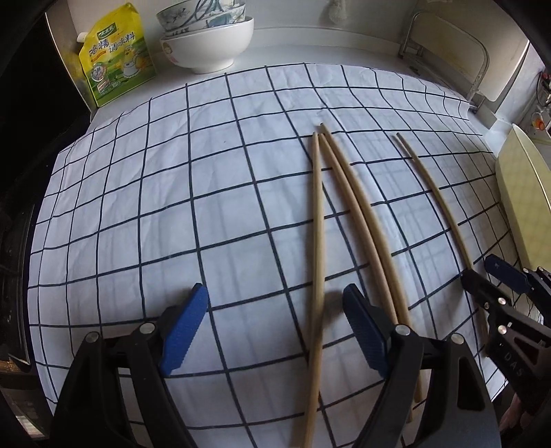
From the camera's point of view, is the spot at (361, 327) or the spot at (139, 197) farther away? spot at (139, 197)
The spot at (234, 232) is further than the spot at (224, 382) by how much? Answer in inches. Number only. 1.4
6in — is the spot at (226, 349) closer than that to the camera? Yes
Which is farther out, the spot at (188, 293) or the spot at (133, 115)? spot at (133, 115)
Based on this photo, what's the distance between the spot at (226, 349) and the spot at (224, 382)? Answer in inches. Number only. 0.8
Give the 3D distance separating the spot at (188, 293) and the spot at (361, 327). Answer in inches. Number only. 3.9
